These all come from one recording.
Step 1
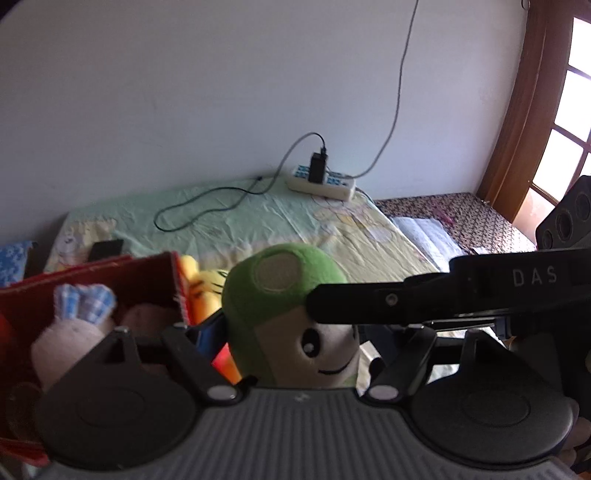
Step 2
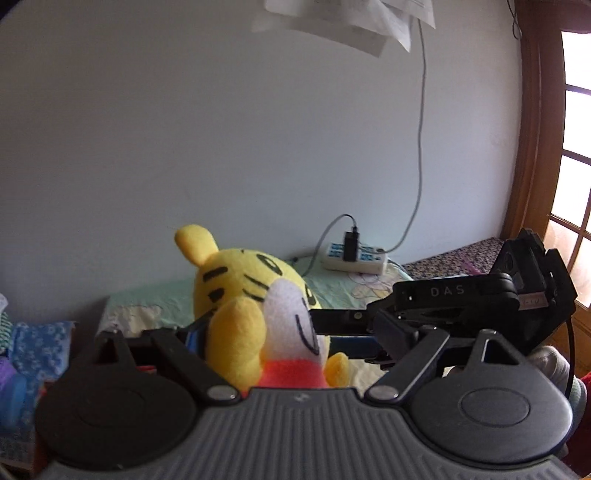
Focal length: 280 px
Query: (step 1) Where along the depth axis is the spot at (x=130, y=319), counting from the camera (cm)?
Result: Maybe 22.7 centimetres.
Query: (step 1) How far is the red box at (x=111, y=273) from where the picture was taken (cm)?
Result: Maybe 24.6 centimetres.
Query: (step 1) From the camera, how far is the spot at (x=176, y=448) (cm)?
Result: I'd estimate 4.0 centimetres.
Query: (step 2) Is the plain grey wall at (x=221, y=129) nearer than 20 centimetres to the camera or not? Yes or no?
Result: No
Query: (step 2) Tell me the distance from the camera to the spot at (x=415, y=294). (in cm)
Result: 13.1 centimetres or so.
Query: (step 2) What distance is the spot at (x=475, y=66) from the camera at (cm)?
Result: Its depth is about 72.1 centimetres.
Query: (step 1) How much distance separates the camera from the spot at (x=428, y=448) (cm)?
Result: Around 4.1 centimetres.
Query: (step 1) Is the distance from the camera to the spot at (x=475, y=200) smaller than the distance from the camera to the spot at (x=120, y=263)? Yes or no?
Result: No
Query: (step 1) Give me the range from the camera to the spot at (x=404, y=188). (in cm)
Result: It's 98.6 centimetres away.
